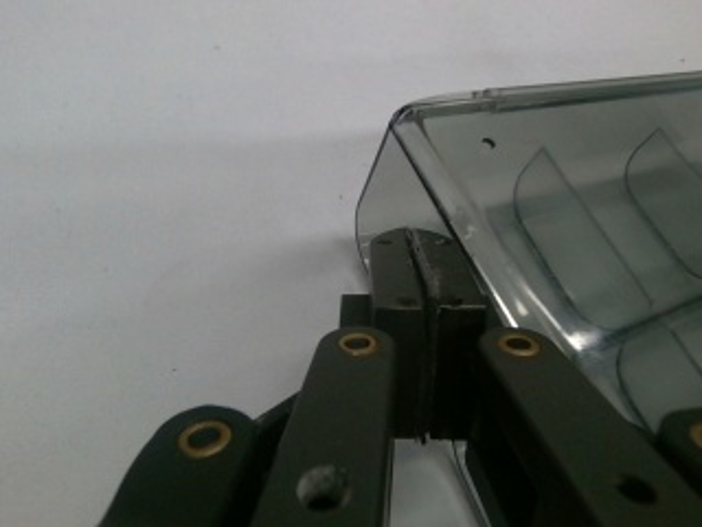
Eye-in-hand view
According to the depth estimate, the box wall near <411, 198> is 10.4 cm from the camera.
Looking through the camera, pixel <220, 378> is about 11.8 cm away.
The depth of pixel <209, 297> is 12.8 cm.
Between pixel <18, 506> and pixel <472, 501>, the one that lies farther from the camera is pixel <472, 501>.
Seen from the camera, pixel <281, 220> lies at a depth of 14.6 cm.
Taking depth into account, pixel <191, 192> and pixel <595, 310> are 13.3 cm apart.
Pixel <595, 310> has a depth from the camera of 15.4 cm.
